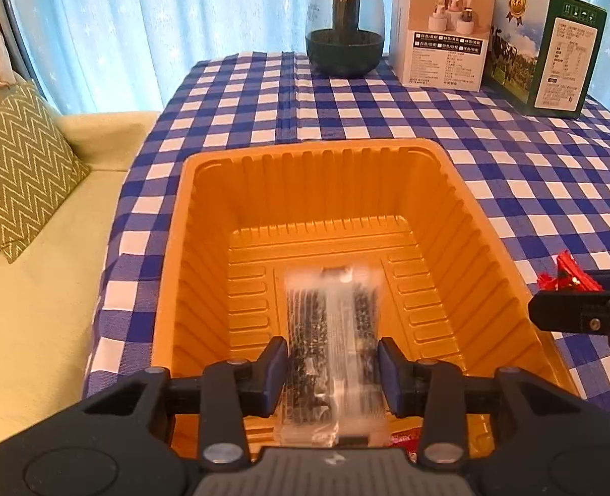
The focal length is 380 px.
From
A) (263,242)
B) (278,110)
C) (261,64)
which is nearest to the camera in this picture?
(263,242)

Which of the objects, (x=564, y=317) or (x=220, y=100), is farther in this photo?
(x=220, y=100)

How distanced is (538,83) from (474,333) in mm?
440

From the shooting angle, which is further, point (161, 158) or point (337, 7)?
point (337, 7)

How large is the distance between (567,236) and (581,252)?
0.02 meters

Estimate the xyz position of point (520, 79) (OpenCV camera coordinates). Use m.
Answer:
(0.327, -0.264, 0.470)

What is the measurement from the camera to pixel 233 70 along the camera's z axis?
0.61 meters

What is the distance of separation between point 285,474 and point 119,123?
1081 millimetres

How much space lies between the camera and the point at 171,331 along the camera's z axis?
19.0 centimetres

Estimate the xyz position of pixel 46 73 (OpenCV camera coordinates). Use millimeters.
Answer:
(-891, -588, 953)

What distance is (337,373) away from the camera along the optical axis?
0.15 m

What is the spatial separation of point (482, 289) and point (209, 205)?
0.21m

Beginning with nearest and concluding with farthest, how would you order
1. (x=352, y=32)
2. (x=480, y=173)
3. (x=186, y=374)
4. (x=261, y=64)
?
(x=186, y=374), (x=480, y=173), (x=352, y=32), (x=261, y=64)

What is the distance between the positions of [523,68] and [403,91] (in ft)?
0.64

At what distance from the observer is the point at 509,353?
0.20m

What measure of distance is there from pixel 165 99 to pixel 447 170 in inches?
38.08

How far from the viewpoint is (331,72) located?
56.2 cm

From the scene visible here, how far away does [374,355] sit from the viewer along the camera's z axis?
0.482ft

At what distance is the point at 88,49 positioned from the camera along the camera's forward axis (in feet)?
2.98

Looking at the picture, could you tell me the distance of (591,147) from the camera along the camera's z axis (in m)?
0.42

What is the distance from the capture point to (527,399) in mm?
75

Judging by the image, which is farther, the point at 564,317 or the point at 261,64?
the point at 261,64

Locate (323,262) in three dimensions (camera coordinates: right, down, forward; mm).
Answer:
(15, 11, 304)
